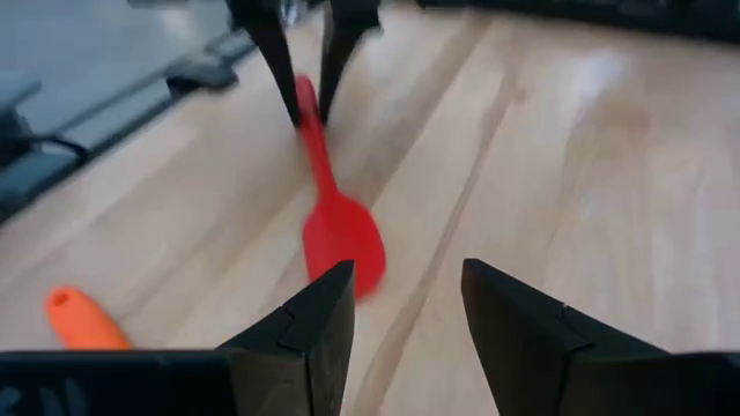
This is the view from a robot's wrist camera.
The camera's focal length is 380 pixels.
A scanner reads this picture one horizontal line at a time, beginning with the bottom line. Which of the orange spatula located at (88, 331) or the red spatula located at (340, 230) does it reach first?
the orange spatula
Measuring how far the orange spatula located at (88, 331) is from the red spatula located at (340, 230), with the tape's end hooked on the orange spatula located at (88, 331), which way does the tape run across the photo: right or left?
right
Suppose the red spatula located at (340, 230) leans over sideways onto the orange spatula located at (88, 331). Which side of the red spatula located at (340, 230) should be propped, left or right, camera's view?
left
